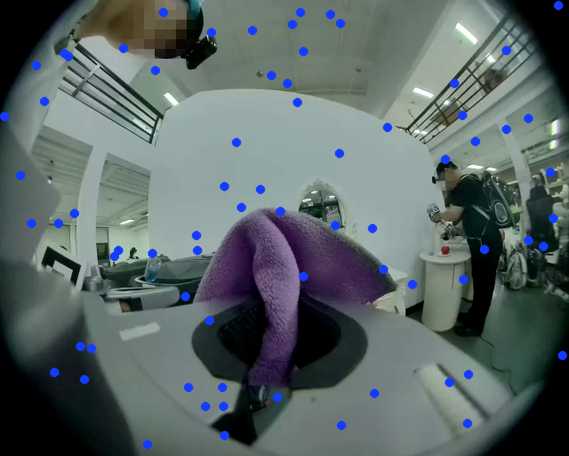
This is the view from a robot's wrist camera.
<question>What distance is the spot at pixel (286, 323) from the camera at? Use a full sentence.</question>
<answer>As far as I can tell, the spot at pixel (286, 323) is 0.08 m from the camera.</answer>
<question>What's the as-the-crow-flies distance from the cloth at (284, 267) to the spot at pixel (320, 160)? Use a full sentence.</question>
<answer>Measured in 3D, the distance from the cloth at (284, 267) to the spot at pixel (320, 160) is 1.40 m.</answer>
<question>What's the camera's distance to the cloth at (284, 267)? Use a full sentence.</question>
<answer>Measured from the camera, the cloth at (284, 267) is 0.09 m away.</answer>
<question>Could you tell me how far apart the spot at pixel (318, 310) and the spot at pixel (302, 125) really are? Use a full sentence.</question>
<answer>The distance separating the spot at pixel (318, 310) and the spot at pixel (302, 125) is roughly 1.72 m.</answer>
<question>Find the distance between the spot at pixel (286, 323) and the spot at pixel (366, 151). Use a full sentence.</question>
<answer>The vector from the spot at pixel (286, 323) to the spot at pixel (366, 151) has a length of 1.72 m.</answer>
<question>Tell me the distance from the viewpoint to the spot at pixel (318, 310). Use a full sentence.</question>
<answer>The image puts the spot at pixel (318, 310) at a depth of 0.07 m.</answer>
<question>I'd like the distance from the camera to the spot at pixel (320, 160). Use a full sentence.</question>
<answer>From the viewpoint of this photo, the spot at pixel (320, 160) is 1.26 m away.</answer>
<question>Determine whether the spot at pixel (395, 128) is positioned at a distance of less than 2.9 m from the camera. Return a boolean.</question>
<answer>true</answer>
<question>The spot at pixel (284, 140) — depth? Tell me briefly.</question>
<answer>The depth of the spot at pixel (284, 140) is 1.31 m.</answer>
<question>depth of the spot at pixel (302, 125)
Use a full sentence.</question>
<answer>The spot at pixel (302, 125) is at a depth of 1.32 m.</answer>
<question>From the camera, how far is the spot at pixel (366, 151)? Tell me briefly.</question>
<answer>The depth of the spot at pixel (366, 151) is 1.26 m.</answer>
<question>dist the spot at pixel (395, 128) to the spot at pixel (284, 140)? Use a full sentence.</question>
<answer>The distance separating the spot at pixel (395, 128) and the spot at pixel (284, 140) is roughly 1.58 m.</answer>
